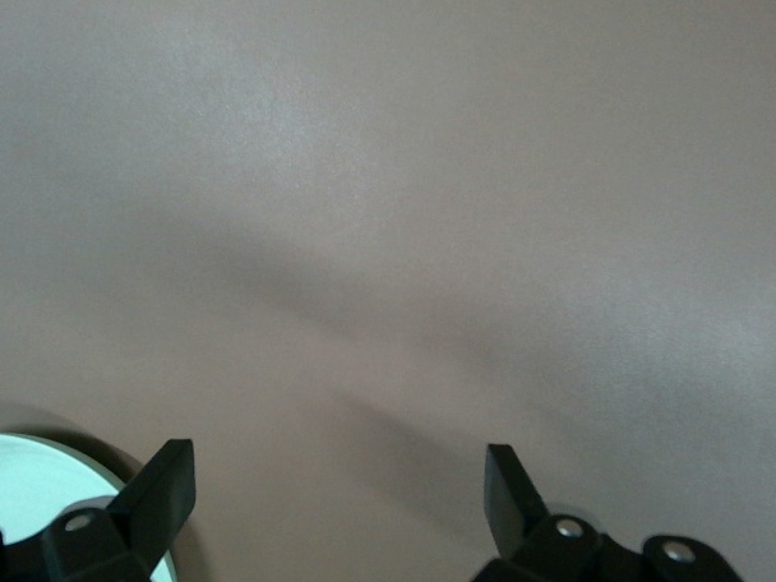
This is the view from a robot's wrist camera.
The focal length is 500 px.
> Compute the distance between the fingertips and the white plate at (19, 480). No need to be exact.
244 mm
